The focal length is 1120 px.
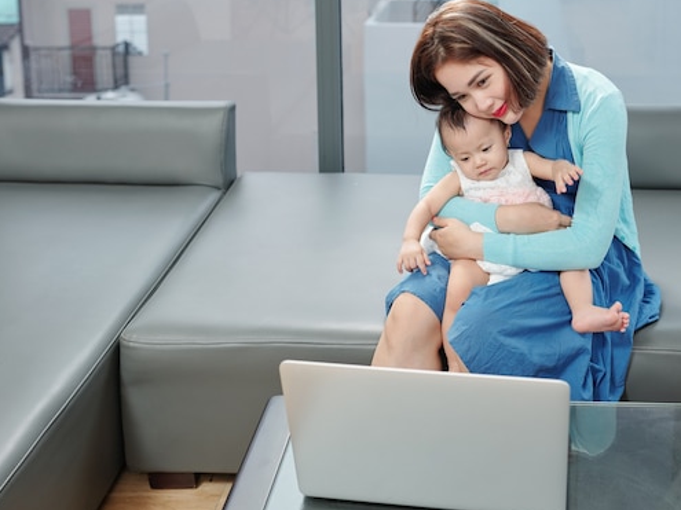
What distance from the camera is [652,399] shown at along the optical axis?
210cm

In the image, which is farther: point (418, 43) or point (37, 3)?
point (37, 3)

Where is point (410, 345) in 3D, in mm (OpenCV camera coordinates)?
(121, 157, 1928)

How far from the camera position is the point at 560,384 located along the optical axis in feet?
4.40

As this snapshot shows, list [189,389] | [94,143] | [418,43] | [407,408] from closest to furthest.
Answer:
[407,408], [418,43], [189,389], [94,143]

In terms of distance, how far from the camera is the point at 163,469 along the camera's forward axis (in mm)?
2272

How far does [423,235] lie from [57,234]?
101 cm

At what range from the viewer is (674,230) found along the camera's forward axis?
2633mm

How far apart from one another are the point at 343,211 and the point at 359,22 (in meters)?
0.83

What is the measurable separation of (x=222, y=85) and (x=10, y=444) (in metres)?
2.04

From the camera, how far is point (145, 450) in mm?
2259

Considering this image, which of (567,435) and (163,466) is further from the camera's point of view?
(163,466)

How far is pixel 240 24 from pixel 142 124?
61 cm

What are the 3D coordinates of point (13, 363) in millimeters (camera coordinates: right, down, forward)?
(-584, 194, 1990)

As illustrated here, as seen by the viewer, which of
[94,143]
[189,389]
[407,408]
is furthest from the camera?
[94,143]

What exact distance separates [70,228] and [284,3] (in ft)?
3.76

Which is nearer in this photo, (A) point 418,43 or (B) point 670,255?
(A) point 418,43

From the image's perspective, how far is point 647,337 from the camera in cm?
209

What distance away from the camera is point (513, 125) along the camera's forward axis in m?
2.04

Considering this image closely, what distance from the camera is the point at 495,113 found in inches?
73.5

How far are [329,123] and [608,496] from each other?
2.18m

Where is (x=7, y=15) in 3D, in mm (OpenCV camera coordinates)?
(-1089, -783, 3651)

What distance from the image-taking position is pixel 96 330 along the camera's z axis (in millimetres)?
2149
